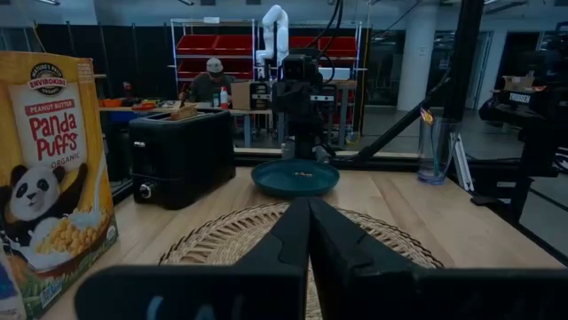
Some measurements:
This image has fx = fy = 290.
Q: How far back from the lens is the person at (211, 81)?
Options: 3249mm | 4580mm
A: 3249mm
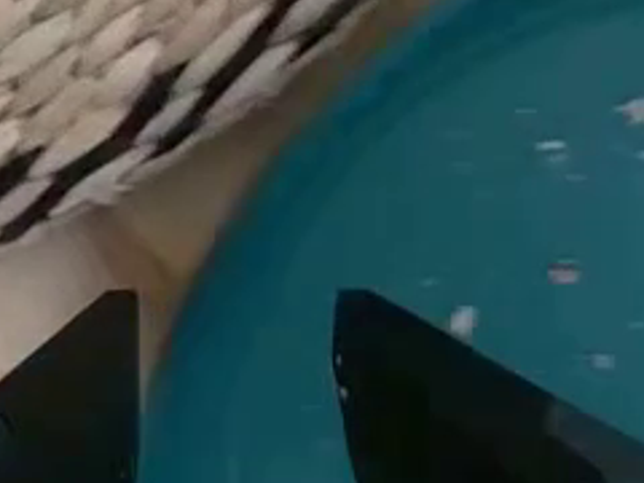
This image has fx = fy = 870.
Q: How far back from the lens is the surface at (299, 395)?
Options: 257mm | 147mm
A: 147mm
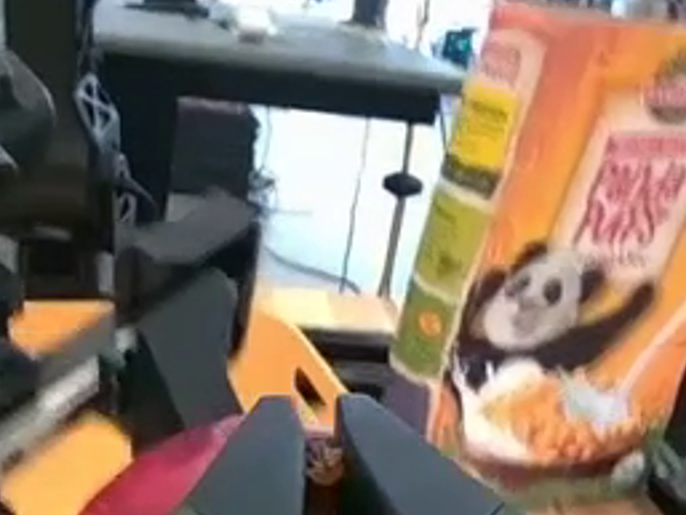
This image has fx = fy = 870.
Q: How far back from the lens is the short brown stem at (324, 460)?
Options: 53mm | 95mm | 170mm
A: 95mm
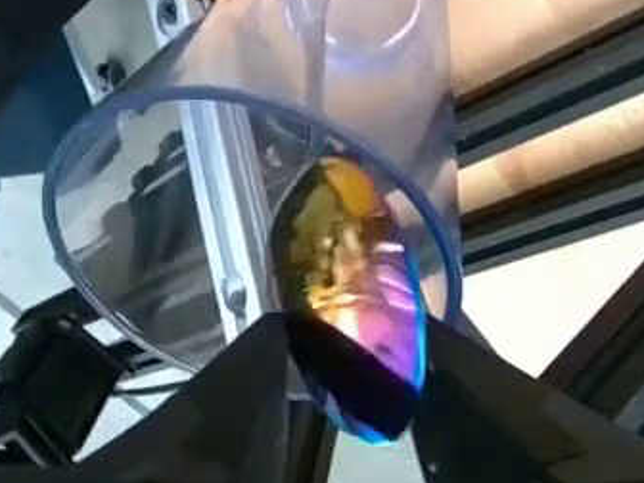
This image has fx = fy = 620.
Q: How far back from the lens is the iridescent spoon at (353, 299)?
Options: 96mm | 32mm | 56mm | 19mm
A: 96mm
